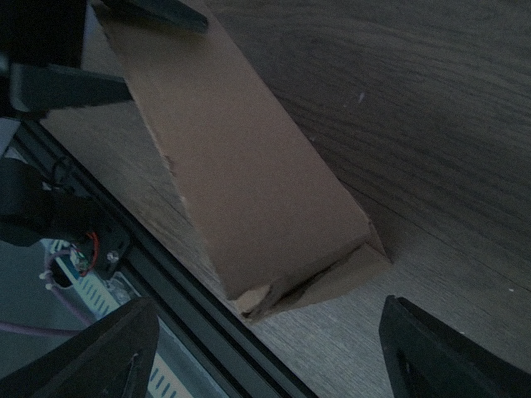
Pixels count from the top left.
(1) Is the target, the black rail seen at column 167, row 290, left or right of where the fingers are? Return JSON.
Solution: {"value": "left"}
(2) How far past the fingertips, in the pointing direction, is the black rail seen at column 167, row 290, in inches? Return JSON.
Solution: {"value_in": 9.0}
